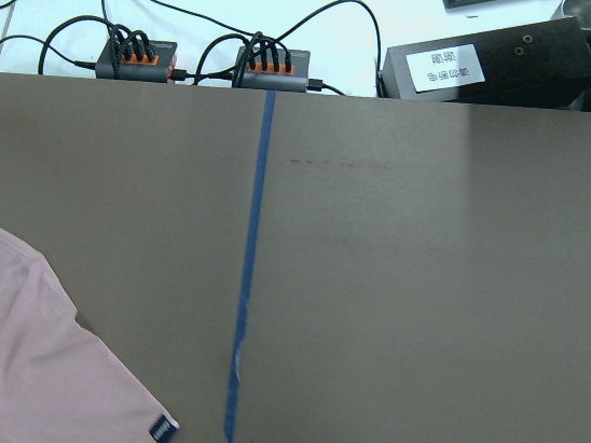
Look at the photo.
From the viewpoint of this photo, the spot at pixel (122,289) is four hundred seventy-seven millimetres away.
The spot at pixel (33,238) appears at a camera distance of four hundred ninety-five millimetres.
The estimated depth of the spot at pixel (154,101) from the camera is five hundred thirty-three millimetres.
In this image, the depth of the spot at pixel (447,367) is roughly four hundred forty-six millimetres.
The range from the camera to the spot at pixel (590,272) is four hundred sixty-six millimetres.
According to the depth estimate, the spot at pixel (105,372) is four hundred fifty-five millimetres from the camera.
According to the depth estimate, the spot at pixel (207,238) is four hundred eighty-nine millimetres from the camera.
